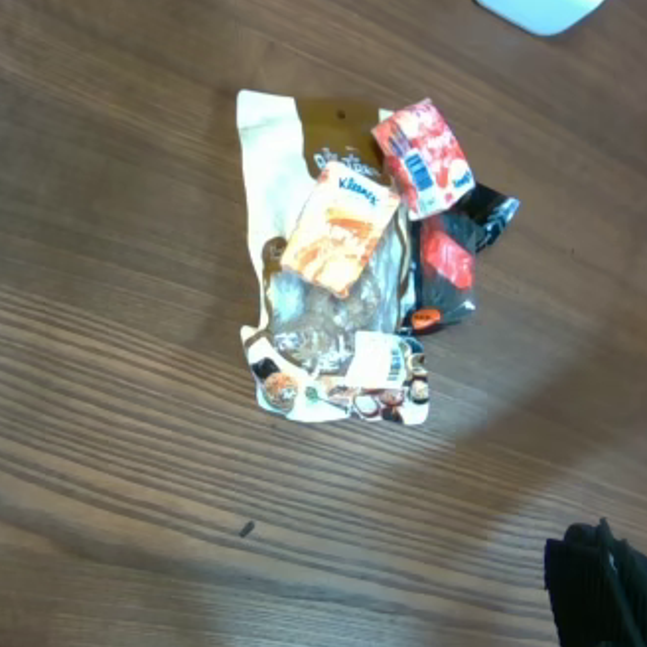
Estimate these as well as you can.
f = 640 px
[request] How long is the packet at <429, 168> in reality? Give it in inches.
[reply] 3 inches
[request] Say the depth of the packet at <429, 168>.
[A] 26 inches
[B] 17 inches
[reply] B
[request] Planning a pinch grasp on the packet at <429, 168>: how wide is it?
[A] 4 inches
[B] 2 inches
[C] 3 inches
[reply] B
